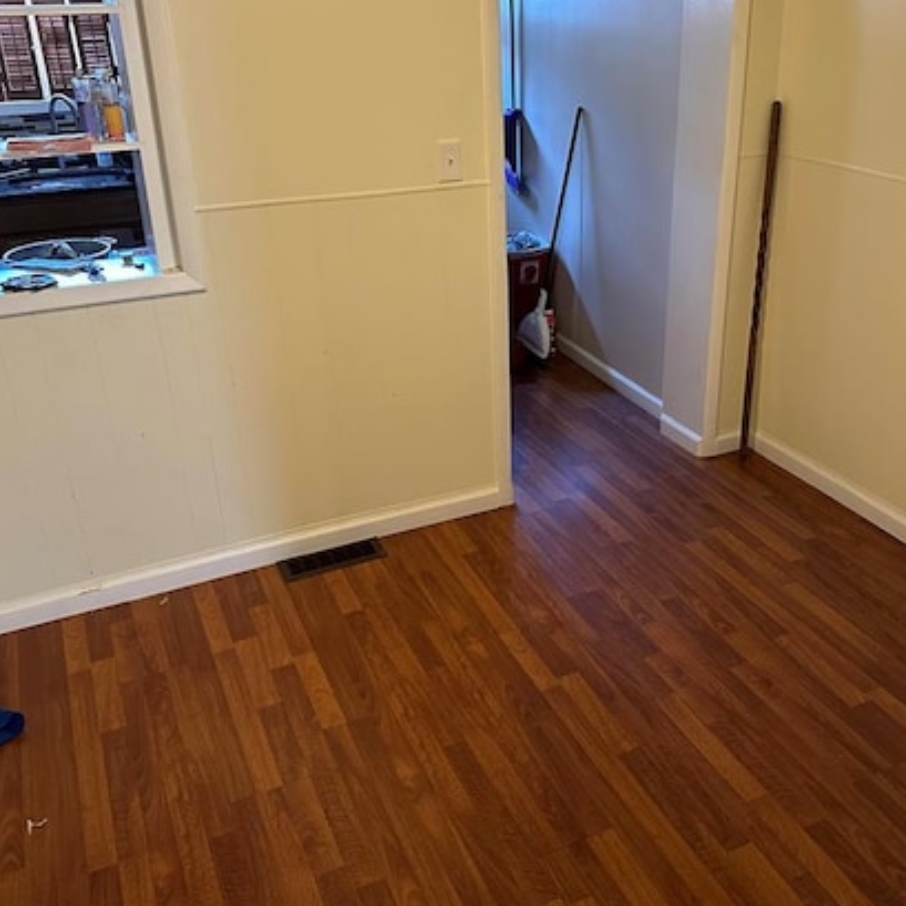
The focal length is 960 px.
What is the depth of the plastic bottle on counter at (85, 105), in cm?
246.9
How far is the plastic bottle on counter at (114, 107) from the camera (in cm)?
246.1
